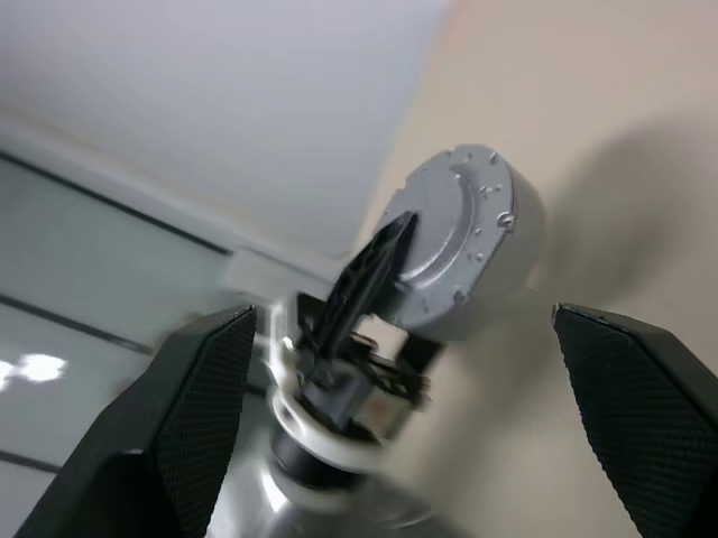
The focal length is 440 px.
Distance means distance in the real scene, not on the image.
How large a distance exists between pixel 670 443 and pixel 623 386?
1.3cm

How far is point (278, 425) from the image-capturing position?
20.5cm

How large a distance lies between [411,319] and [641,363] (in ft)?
0.351

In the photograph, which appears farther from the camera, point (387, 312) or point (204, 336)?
point (387, 312)

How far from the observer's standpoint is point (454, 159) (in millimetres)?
188

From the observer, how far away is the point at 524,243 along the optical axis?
161 millimetres

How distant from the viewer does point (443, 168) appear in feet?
0.620

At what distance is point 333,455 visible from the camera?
7.60 inches

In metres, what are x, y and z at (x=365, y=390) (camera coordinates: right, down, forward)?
(0.005, 0.052, 0.191)

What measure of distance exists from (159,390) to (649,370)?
7.4 centimetres

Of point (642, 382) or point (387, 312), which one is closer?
point (642, 382)

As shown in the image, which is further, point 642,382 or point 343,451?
point 343,451

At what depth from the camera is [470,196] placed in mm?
172

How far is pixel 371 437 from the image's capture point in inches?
7.98

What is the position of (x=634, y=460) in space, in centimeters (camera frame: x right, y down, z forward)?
(4.6, 3.1, 7.1)

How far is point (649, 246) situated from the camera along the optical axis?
0.598ft

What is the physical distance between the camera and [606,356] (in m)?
0.080

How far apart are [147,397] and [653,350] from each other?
0.255 feet

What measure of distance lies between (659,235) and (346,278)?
0.428ft

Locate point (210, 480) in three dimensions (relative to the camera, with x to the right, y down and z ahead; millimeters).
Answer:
(-24, 35, 73)
